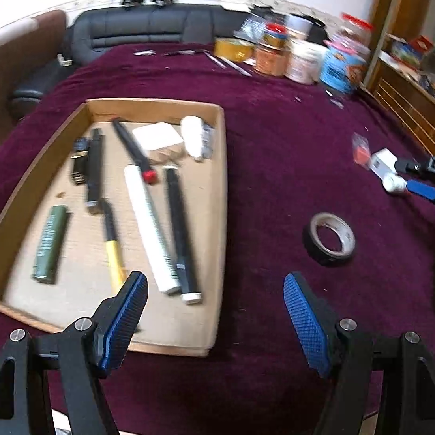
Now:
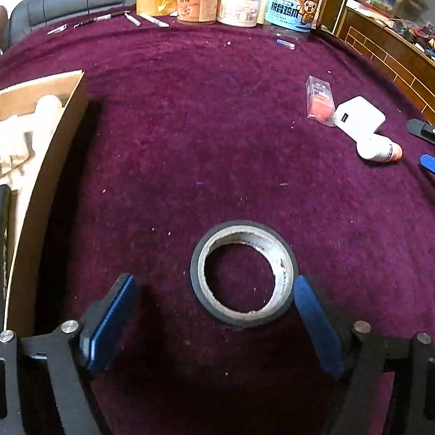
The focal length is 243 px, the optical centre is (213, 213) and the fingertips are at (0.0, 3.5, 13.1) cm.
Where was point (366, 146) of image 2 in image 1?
[389, 183]
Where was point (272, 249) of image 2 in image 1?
[343, 228]
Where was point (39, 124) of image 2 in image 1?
[190, 134]
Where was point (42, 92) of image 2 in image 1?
[187, 112]
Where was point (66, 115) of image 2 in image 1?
[221, 135]
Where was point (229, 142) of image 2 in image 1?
[312, 173]
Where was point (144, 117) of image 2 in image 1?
[259, 149]
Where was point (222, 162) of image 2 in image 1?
[311, 184]
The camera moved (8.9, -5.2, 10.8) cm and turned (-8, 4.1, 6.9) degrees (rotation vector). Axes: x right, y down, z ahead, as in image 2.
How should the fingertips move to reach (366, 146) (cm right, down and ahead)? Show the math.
Match in image 1: (389, 183)
Lens distortion: too large to triangulate
Depth ≈ 19.2 cm
Right of the camera ≈ 14.6 cm
Down from the camera ≈ -6.4 cm
From the fingertips = (right, down, depth) - fingertips = (14.6, -6.4, 19.2) - (0.0, 3.5, 13.1) = (14.6, -9.9, 6.1) cm
If I closed now, would that point be between the fingertips? no
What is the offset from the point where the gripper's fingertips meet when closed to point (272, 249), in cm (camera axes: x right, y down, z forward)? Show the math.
Match in image 1: (343, 228)
Lens distortion: large, but it mostly cancels out here
Without the rotation = (343, 228) rotated by (8, -4.1, -6.9) degrees = (321, 180)
Disparity in y = 180 - 249 = -69 px
Pixels from centre = 180 - 213 = -33 px
Depth = (focal length * move down - pixels from centre * move ahead) / disparity = (243 * (-5.2) - (-33) * 10.8) / (-69) = (-1263.6 - (-356.4)) / (-69) = -907.2 / (-69) = 13.1 cm
Right of the camera = (x - centre x) * depth / focal length = (272 - 213) * 13.1 / 243 = 3.2 cm
Down from the camera = (y - centre y) * depth / focal length = (249 - 213) * 13.1 / 243 = 1.9 cm
From the fingertips = (right, down, depth) - fingertips = (3.2, 1.9, 13.1) - (0.0, 3.5, 13.1) = (3.2, -1.6, 0.0) cm
If I closed now, would that point be between the fingertips? maybe
